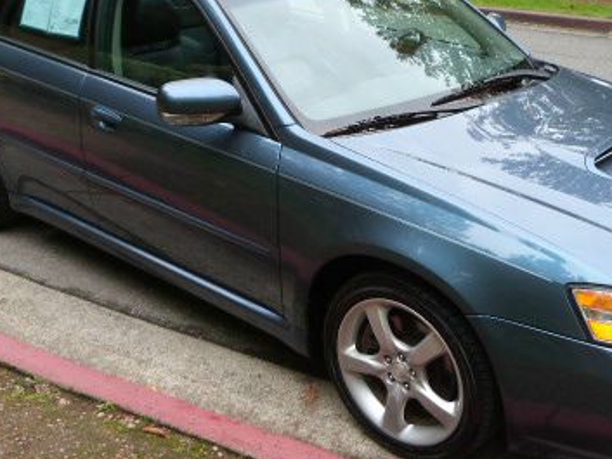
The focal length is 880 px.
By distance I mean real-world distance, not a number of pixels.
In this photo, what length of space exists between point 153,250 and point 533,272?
6.06ft

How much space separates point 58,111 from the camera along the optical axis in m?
4.03

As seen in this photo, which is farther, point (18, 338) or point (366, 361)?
point (18, 338)

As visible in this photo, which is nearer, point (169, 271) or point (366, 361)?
point (366, 361)

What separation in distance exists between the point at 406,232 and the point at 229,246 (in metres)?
0.89

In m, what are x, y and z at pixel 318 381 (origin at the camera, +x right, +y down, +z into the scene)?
(0.05, 0.61, 3.55)

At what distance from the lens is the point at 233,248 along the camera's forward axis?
338 cm

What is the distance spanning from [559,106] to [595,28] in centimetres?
862

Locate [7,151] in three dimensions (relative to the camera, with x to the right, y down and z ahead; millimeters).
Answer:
(-1482, -391, 4508)

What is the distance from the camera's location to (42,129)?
13.7ft

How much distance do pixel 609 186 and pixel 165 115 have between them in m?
1.53

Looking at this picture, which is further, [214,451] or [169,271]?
[169,271]

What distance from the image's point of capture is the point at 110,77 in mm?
3808

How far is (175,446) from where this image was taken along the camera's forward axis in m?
3.13

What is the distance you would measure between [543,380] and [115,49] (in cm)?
232

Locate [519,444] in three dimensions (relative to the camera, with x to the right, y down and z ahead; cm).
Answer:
(66, 67, 273)

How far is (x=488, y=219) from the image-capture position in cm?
264

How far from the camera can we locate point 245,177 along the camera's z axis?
10.5 ft

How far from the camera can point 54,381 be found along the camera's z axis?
11.6 feet

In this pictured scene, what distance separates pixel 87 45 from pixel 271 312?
151 cm

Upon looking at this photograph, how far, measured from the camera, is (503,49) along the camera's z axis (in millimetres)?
4026
